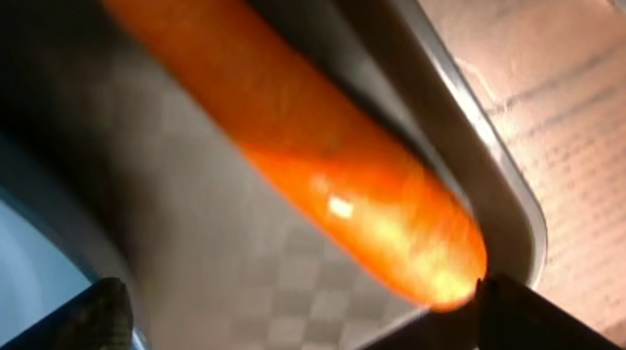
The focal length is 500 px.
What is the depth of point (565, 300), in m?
0.17
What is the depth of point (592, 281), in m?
0.17
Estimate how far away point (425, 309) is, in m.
0.16
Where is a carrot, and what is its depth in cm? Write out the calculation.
Position in the image: (339, 168)
Edges: (211, 116), (282, 40)
Apparent size = √((282 - 211)² + (116 - 40)²) = 104 px
True size ≈ 2.2 cm
Distance from the camera = focal length × true size / apparent size = 500 × 2.2 / 104 = 10.6 cm
